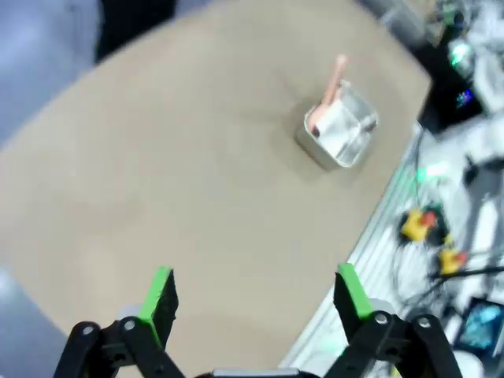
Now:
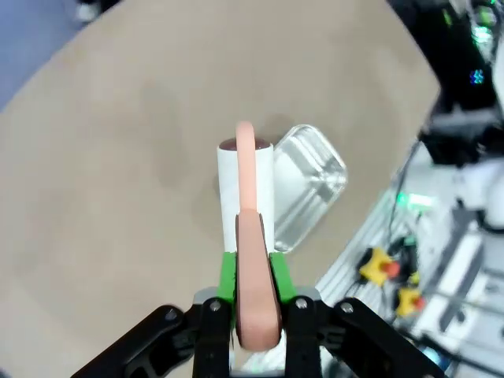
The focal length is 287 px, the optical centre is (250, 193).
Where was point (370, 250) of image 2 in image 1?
[406, 212]
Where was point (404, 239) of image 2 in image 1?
[430, 206]
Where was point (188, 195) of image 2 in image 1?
[266, 131]
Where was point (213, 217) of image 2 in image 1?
[287, 148]
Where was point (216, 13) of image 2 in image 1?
[263, 20]
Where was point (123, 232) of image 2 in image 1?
[216, 155]
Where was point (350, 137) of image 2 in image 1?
[371, 102]
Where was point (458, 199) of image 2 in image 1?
[467, 156]
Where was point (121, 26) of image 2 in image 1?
[200, 22]
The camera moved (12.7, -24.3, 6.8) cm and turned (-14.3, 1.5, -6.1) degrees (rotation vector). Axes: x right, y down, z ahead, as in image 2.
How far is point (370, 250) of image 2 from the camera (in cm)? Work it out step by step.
In image 1: (406, 212)
Lens distortion: too large to triangulate
Depth by eye ≈ 73.8 cm
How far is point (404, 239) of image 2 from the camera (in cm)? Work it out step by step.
In image 1: (430, 206)
Lens distortion: too large to triangulate
Depth by eye ≈ 77.4 cm
